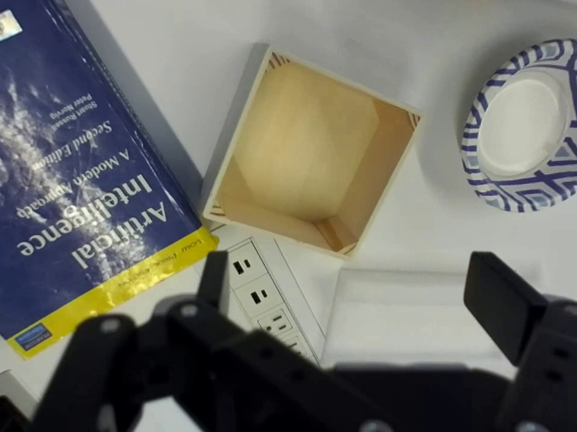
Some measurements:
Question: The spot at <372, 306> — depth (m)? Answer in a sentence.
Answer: The spot at <372, 306> appears at a camera distance of 0.487 m.

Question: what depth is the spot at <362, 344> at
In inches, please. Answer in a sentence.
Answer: In camera coordinates, the spot at <362, 344> has a depth of 19.8 in.

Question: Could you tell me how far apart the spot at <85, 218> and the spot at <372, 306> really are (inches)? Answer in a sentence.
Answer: The spot at <372, 306> lies at a distance from the spot at <85, 218> of about 12.2 in.

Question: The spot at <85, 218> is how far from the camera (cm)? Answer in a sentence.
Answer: The spot at <85, 218> appears at a camera distance of 31.8 cm.

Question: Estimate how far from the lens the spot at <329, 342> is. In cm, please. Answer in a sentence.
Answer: Looking through the camera, the spot at <329, 342> is about 49.2 cm away.

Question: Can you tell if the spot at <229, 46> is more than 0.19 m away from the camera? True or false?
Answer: True.

